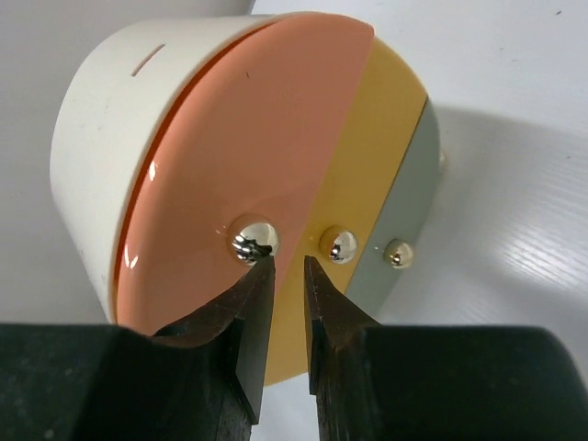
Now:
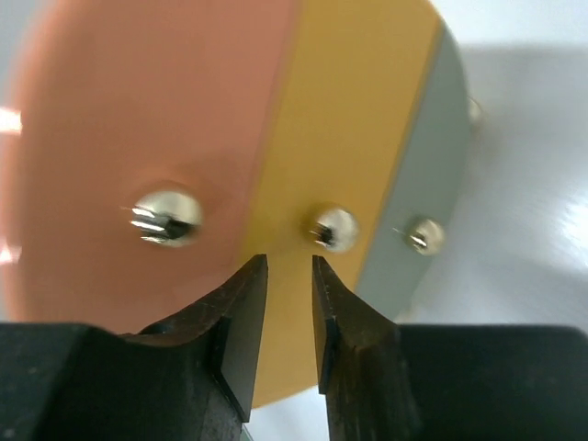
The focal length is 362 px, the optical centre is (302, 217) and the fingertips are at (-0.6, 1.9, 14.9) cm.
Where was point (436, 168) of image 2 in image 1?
[414, 202]
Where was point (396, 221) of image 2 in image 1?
[378, 242]
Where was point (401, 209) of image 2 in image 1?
[383, 233]
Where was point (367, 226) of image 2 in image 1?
[361, 245]
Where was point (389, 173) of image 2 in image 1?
[383, 203]
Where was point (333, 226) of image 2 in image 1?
[340, 244]
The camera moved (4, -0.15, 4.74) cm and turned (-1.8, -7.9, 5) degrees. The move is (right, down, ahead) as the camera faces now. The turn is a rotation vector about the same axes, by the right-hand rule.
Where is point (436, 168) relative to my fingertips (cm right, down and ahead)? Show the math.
Match in image 1: (414, 202)
Lens distortion: small
Corrected for the turn = (414, 202) rotated by (1.8, 7.9, -5) degrees = (469, 177)
Shift in x = 469 − 436 = 33 px
Pixels from centre = 469 − 302 = 167 px
Depth = (focal length × move right − pixels from centre × move ahead) ÷ shift = (362 × 4 − 167 × 4.74) ÷ 33 = (1448 − 791.58) ÷ 33 = 656.42 ÷ 33 = 19.9 cm
Right of the camera = (x − centre x) × depth ÷ focal length = (436 − 302) × 19.9 ÷ 362 = 7.4 cm
Down from the camera = (y − centre y) × depth ÷ focal length = (168 − 217) × 19.9 ÷ 362 = -2.7 cm
Offset = (right, down, depth) − fingertips = (7.4, -2.7, 19.9) − (-0.6, 1.9, 14.9) = (8.0, -4.6, 5.0) cm
Would closing now pinch that exact spot? no
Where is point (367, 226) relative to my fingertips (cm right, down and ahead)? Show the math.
Match in image 1: (361, 245)
Lens distortion: small
Corrected for the turn = (361, 245) rotated by (1.8, 7.9, -5) degrees = (415, 227)
Shift in x = 415 − 367 = 48 px
Pixels from centre = 415 − 302 = 113 px
Depth = (focal length × move right − pixels from centre × move ahead) ÷ shift = (362 × 4 − 113 × 4.74) ÷ 48 = (1448 − 535.62) ÷ 48 = 912.38 ÷ 48 = 19.0 cm
Right of the camera = (x − centre x) × depth ÷ focal length = (367 − 302) × 19.0 ÷ 362 = 3.4 cm
Down from the camera = (y − centre y) × depth ÷ focal length = (226 − 217) × 19.0 ÷ 362 = 0.5 cm
Offset = (right, down, depth) − fingertips = (3.4, 0.5, 19.0) − (-0.6, 1.9, 14.9) = (4.0, -1.4, 4.1) cm
Would closing now pinch that exact spot? no
